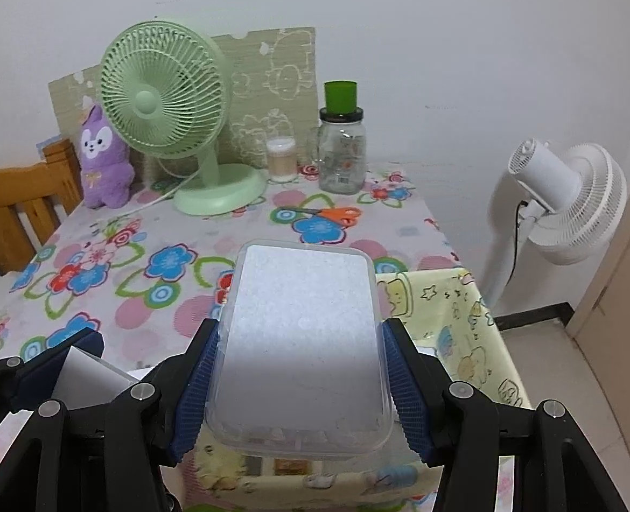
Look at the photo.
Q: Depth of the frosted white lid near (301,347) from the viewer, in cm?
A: 10.5 centimetres.
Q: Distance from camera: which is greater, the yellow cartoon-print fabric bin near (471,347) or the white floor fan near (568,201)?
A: The white floor fan.
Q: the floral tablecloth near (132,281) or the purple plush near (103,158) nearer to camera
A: The floral tablecloth.
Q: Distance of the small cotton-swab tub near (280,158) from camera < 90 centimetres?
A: Yes.
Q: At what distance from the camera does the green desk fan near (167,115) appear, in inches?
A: 15.0 inches.
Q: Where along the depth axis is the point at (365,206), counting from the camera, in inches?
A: 20.6 inches.
